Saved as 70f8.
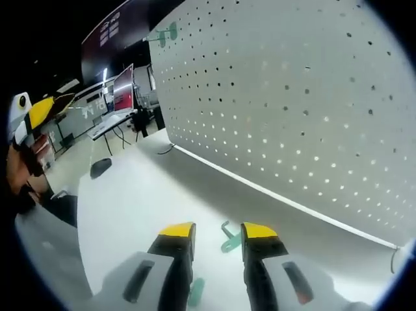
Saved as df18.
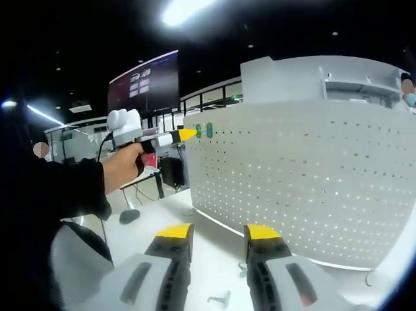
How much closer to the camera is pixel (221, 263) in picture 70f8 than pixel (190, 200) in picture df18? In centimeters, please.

48.6

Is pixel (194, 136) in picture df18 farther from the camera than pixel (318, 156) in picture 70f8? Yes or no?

yes

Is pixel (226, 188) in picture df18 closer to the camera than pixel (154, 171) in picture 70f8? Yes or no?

no

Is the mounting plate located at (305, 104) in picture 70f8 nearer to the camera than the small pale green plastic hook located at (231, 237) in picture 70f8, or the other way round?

mounting plate

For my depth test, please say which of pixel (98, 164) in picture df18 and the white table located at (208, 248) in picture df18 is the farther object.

white table located at (208, 248) in picture df18

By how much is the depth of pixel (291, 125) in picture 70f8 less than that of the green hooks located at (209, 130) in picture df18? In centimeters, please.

25.2

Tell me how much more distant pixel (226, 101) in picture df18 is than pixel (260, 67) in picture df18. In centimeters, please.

164.4

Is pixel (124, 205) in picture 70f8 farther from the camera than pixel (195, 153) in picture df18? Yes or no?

no

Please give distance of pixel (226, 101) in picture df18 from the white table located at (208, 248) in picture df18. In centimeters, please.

423.3

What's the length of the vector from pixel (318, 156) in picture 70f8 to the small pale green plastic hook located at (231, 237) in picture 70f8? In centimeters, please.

15.9

